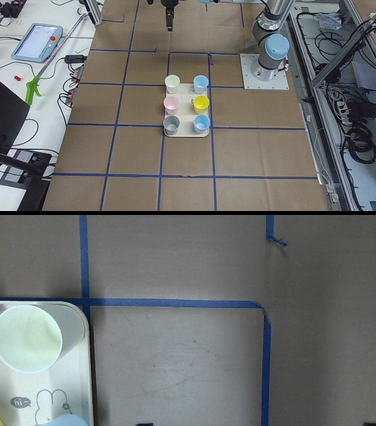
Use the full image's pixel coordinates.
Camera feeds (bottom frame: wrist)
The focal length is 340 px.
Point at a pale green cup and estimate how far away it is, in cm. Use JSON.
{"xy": [27, 339], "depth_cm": 44.0}
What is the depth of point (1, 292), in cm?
44.9
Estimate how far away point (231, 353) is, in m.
0.453
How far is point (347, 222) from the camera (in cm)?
43.1
